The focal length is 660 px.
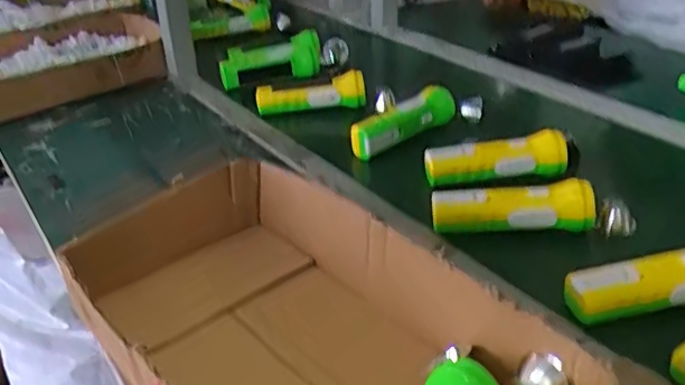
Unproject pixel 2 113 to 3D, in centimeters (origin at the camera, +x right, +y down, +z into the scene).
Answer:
(-55.2, -12.8, 107.4)

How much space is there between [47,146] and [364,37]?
676mm

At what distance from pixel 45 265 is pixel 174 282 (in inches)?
19.27

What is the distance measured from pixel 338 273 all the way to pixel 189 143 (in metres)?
0.51

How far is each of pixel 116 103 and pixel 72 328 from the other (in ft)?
1.25

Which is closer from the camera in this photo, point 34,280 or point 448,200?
point 448,200

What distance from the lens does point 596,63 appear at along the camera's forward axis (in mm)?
1097

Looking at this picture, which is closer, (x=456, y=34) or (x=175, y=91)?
(x=175, y=91)

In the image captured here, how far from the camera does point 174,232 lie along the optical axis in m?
0.69

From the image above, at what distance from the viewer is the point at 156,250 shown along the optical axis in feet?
2.31

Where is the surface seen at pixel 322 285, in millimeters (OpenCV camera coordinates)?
(-19, 90, 636)

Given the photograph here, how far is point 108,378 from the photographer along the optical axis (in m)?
1.13

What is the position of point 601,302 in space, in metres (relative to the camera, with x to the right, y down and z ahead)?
(0.220, 0.094, 0.561)

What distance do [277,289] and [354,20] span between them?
1.01 metres

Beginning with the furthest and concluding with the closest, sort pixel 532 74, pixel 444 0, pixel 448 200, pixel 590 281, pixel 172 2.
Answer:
pixel 444 0
pixel 532 74
pixel 172 2
pixel 448 200
pixel 590 281

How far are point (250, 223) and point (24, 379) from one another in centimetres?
67.8

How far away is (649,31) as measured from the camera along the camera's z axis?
154.5 centimetres

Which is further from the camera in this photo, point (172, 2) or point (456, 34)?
point (456, 34)

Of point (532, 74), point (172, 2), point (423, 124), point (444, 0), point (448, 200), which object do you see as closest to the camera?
point (448, 200)

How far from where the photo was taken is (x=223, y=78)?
3.656 ft

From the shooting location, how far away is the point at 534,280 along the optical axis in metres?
0.73

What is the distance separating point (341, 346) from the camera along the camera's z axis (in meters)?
0.67

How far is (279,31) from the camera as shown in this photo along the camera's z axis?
139.1cm
